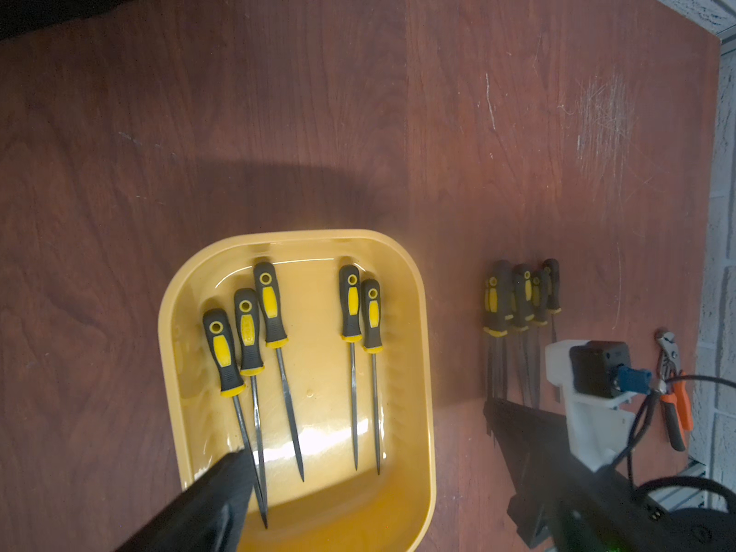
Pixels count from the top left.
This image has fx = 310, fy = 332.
Query: how far ahead of the gripper tips is the shallow yellow plastic storage box at x=347, y=508 along its axis
Answer in mm. Roughly is fine. Answer in JSON.
Result: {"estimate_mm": 98}
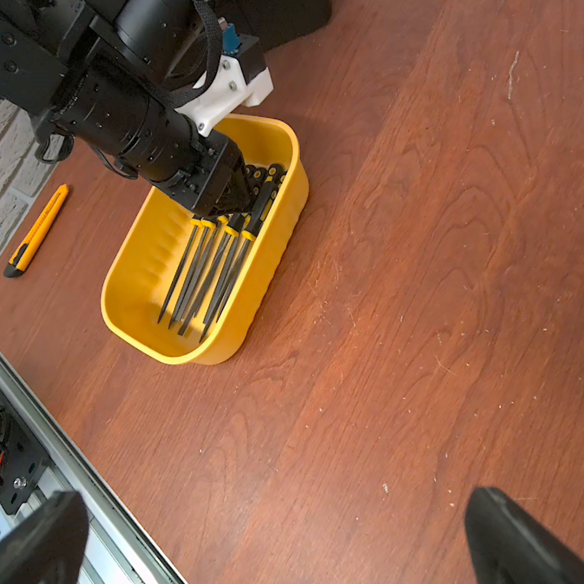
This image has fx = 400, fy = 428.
Query: how far ahead of the gripper tips is the shallow yellow plastic tub at x=140, y=274 along its axis
Answer in mm. Roughly is fine. Answer in JSON.
Result: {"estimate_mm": 350}
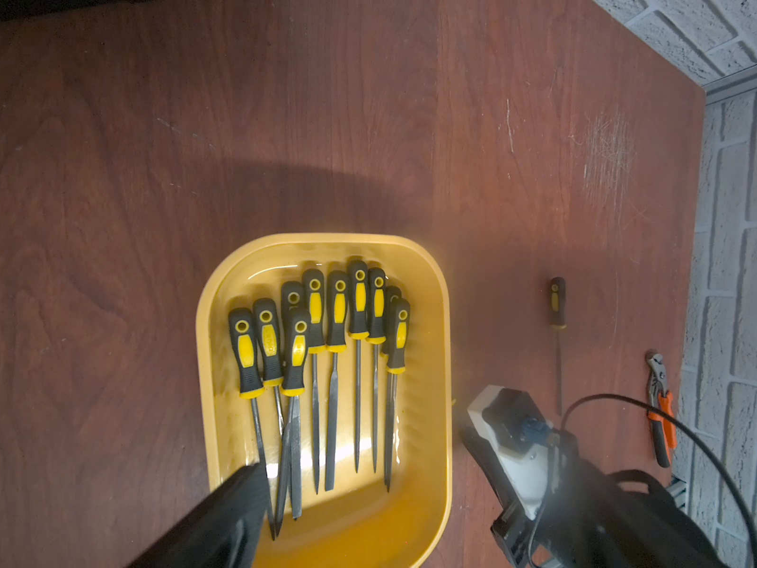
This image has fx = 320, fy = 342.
Query: how far ahead of the gripper tips is the shallow yellow plastic tub at x=359, y=525 along its axis
Answer in mm. Roughly is fine. Answer in JSON.
Result: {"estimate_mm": 98}
